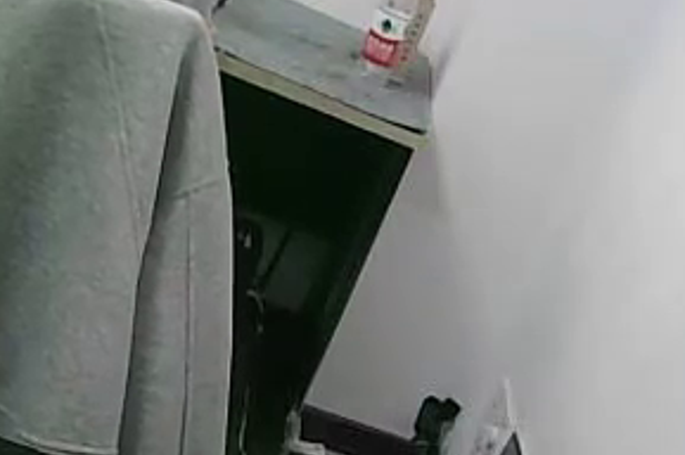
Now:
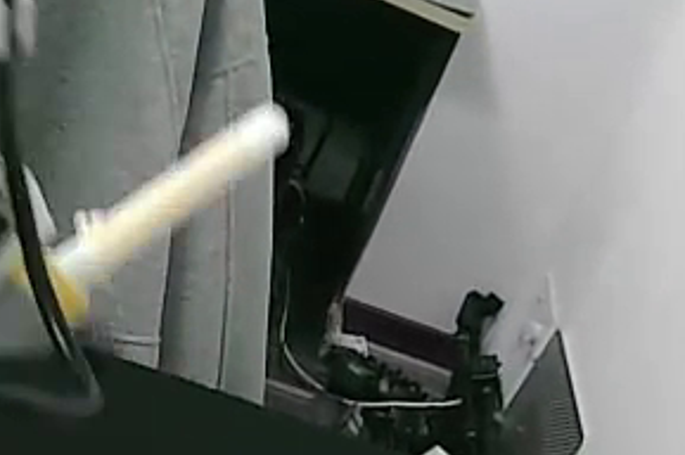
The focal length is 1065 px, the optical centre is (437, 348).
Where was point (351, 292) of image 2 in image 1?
[310, 400]
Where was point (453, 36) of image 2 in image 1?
[407, 152]
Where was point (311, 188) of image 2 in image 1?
[269, 298]
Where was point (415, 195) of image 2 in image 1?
[372, 304]
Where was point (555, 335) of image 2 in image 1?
[512, 438]
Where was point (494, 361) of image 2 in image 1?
out of view
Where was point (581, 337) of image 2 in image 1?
[537, 441]
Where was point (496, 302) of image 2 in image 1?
[453, 406]
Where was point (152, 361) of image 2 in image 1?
out of view
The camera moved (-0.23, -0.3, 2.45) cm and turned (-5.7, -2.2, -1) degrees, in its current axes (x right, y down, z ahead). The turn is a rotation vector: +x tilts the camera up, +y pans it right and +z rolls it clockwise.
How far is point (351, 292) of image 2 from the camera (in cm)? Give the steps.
Same point in image 1: (310, 400)
Lens distortion: small
Corrected for the turn = (310, 400) rotated by (5.7, 2.2, 1) degrees = (351, 292)
Disparity in x = 351 - 351 = 0 px, too small to triangulate
Depth ≈ 212.0 cm
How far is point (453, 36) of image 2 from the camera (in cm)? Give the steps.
Same point in image 1: (407, 152)
Lens distortion: small
Corrected for the turn = (407, 152) rotated by (5.7, 2.2, 1) degrees = (452, 40)
Disparity in y = 40 - 36 = 4 px, too small to triangulate
Depth ≈ 175.9 cm
